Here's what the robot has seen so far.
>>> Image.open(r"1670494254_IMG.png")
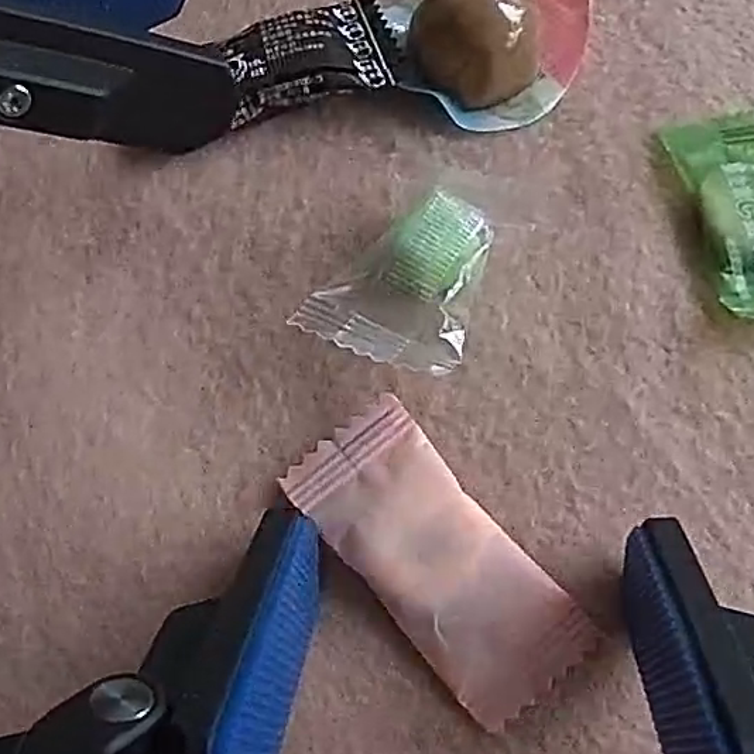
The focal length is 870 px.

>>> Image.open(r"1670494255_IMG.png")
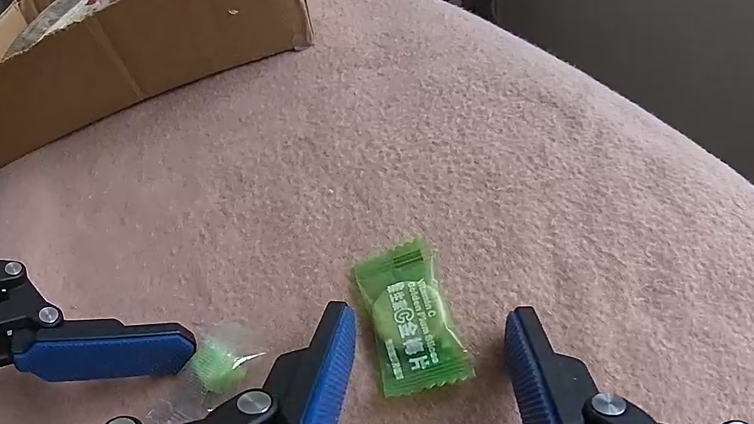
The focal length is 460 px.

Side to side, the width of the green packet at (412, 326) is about 2.3 cm.
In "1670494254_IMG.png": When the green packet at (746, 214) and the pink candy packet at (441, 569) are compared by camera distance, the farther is the green packet.
